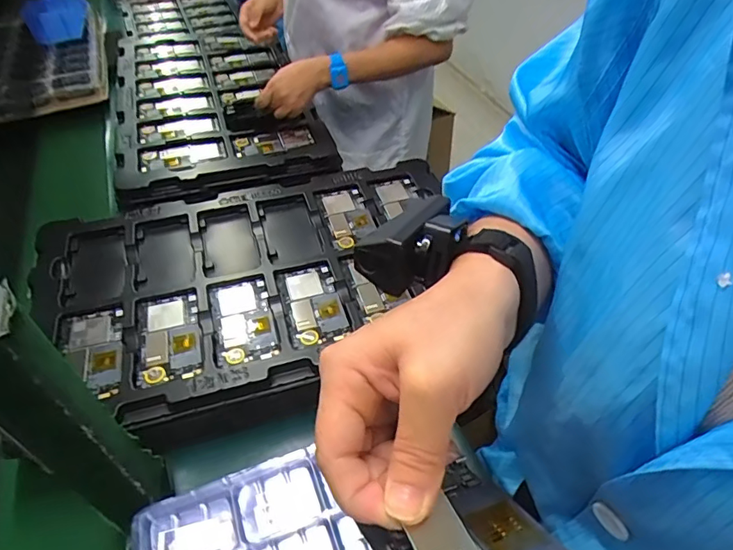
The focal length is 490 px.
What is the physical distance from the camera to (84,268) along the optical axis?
63.9 cm

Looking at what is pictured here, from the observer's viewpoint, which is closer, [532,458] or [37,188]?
[532,458]

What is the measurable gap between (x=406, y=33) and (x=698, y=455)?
0.754m

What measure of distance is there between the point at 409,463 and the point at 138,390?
1.341 ft

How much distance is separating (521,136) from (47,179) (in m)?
1.077

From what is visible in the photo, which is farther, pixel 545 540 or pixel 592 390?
pixel 592 390

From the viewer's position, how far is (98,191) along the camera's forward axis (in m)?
1.214

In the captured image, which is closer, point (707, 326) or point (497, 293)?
point (707, 326)

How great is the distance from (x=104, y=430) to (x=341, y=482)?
28.5cm

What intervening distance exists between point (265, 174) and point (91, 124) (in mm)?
508

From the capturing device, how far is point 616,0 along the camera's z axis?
0.221 metres

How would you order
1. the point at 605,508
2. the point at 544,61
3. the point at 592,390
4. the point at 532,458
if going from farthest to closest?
the point at 544,61 → the point at 532,458 → the point at 605,508 → the point at 592,390

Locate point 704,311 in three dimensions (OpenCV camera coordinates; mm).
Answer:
(117, 12, 170)

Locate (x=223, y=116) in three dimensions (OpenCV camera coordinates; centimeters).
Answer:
(-24.8, -27.4, 85.5)

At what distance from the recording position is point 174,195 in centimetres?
71.4

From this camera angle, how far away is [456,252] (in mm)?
253

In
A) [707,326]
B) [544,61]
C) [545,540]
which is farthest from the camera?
[544,61]

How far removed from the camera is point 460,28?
0.811 metres

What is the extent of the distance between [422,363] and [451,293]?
4.2 centimetres

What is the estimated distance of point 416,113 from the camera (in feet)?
3.286

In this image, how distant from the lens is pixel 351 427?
19.7 centimetres

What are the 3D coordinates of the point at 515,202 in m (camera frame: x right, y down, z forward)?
(0.082, -0.040, 0.272)

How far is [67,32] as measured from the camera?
1280 millimetres
